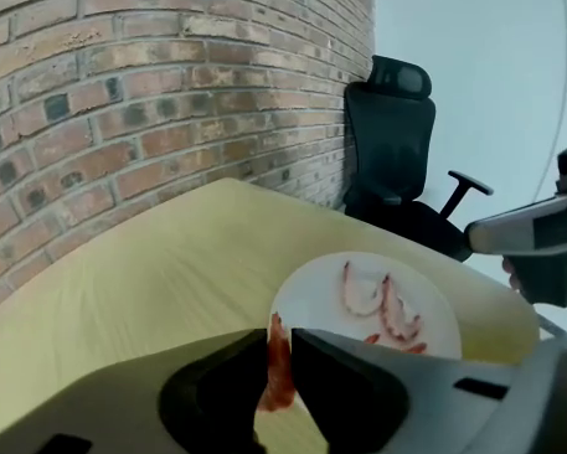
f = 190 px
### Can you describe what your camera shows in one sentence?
My gripper is holding a reddish shrimp-like item over a pale yellow table, near a white plate with more shrimp on it, with a brick wall and a black office chair behind.

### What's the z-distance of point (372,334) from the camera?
About 12.3 cm.

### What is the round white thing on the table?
A plate.

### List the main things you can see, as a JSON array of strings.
["table", "white plate", "shrimp", "black office chair", "brick wall", "gripper"]

